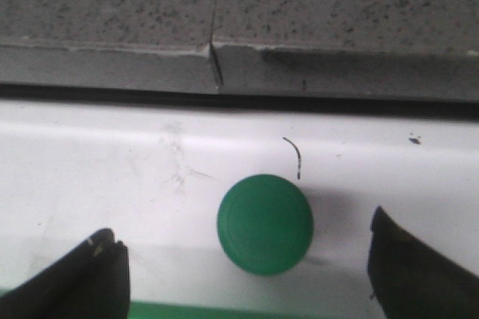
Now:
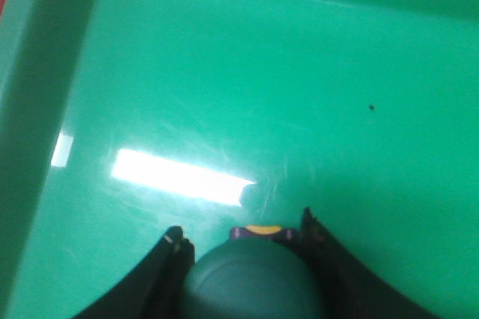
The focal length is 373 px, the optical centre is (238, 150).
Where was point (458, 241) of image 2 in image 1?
out of view
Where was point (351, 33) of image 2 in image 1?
out of view
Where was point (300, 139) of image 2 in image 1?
out of view
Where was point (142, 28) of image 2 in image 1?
out of view
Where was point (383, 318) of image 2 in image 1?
on the gripper
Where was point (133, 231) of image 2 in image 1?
out of view
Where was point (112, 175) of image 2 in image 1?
out of view
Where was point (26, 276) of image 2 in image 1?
out of view
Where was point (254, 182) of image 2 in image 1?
out of view
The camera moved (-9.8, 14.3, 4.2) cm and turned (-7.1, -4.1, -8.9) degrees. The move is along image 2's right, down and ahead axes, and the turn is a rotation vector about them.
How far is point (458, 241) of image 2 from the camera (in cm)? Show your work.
Match in image 1: out of view, so can't triangulate
Depth ~ 16.1 cm
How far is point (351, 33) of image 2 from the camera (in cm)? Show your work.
Match in image 1: out of view, so can't triangulate
Depth ~ 17.8 cm
